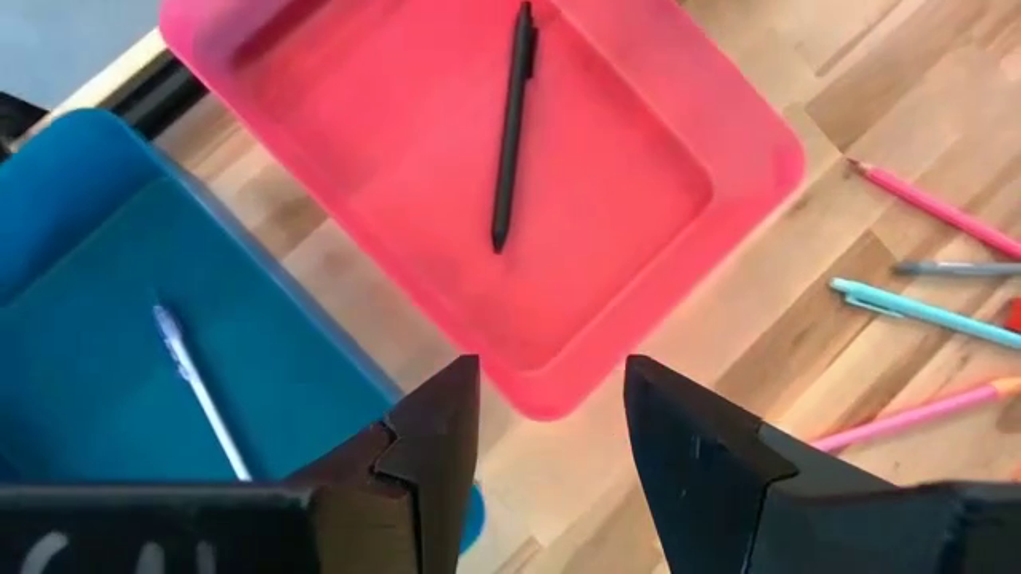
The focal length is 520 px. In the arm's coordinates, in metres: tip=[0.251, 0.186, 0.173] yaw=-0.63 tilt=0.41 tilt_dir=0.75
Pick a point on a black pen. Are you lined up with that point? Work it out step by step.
Black pen: pixel (527, 34)
Going straight down, the gripper lands at: (506, 343)
Error right in the image ≈ 0.012 m
Error up in the image ≈ 0.178 m
Image right, in the arm's axes = (cos(yaw), sin(yaw)) = (cos(-0.63), sin(-0.63)) = (0.808, -0.589)
Image up, in the arm's axes = (-sin(yaw), cos(yaw)) = (0.589, 0.808)
Move = error right × image right + error up × image up = 0.012 × (0.808, -0.589) + 0.178 × (0.589, 0.808) = (0.115, 0.137) m
Goal = tip + move = (0.251, 0.186) + (0.115, 0.137) = (0.366, 0.323) m
Distance to move = √(0.115² + 0.137²) = 0.179 m
Lined up (within 0.02 m)? 0.179 ≥ 0.02, so no
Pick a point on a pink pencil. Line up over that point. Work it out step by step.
Pink pencil: pixel (945, 212)
Going straight down, the gripper lands at: (506, 343)
Error right in the image ≈ 0.275 m
Error up in the image ≈ 0.079 m
Image right, in the arm's axes = (cos(yaw), sin(yaw)) = (cos(-0.63), sin(-0.63)) = (0.808, -0.589)
Image up, in the arm's axes = (-sin(yaw), cos(yaw)) = (0.589, 0.808)
Move = error right × image right + error up × image up = 0.275 × (0.808, -0.589) + 0.079 × (0.589, 0.808) = (0.269, -0.098) m
Goal = tip + move = (0.251, 0.186) + (0.269, -0.098) = (0.520, 0.088) m
Distance to move = √(0.269² + (-0.098)²) = 0.286 m
Lined up already (within 0.02 m)? 0.286 ≥ 0.02, so no
